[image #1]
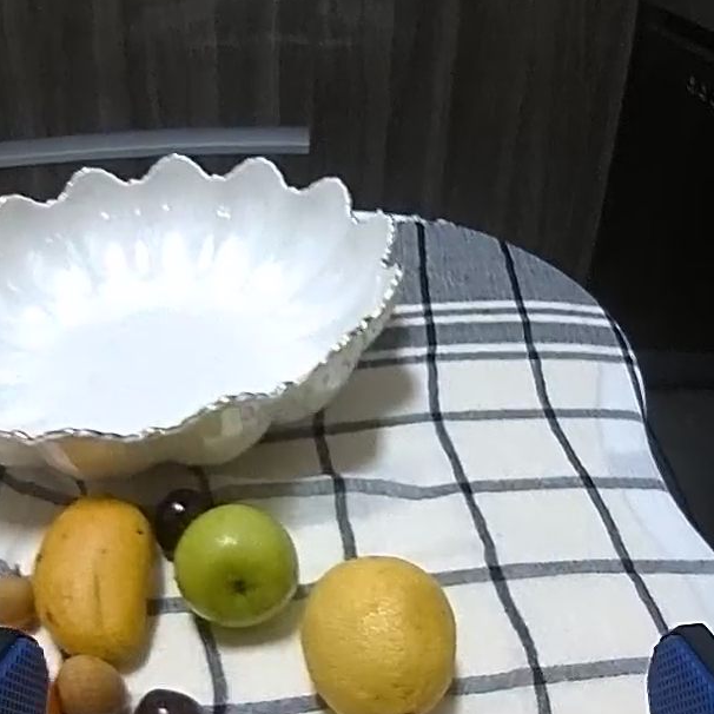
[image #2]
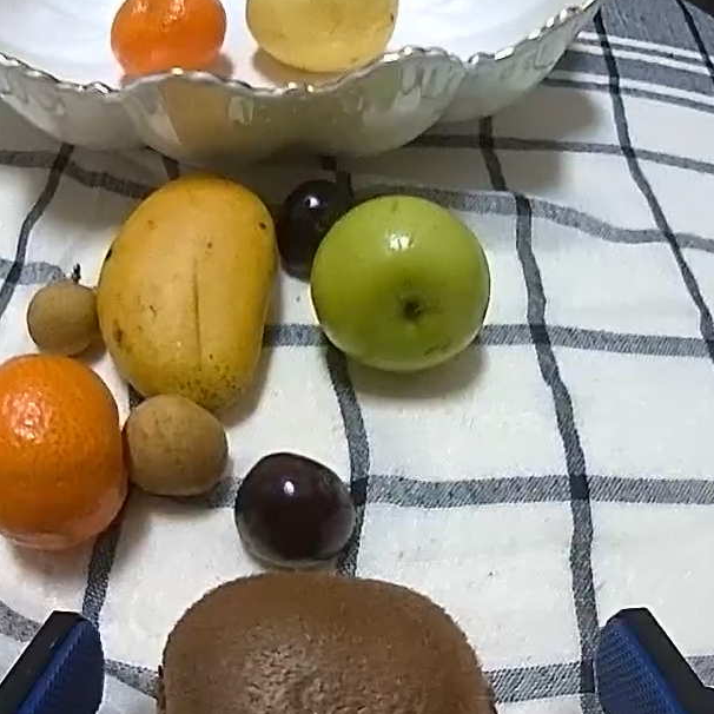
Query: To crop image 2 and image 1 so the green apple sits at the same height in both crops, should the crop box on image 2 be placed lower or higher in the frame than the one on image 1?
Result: higher
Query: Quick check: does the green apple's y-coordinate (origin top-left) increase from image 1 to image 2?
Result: no
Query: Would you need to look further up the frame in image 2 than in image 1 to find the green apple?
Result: yes
